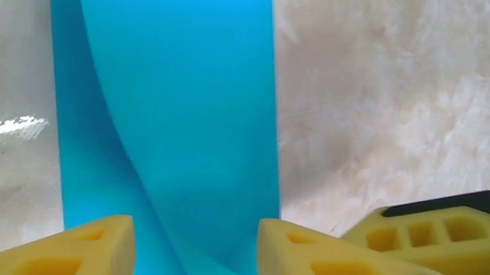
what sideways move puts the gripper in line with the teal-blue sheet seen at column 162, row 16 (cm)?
1.4 left
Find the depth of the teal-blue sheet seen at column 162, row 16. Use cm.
14.9
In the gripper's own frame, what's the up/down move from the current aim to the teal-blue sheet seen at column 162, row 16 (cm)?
3.3 up
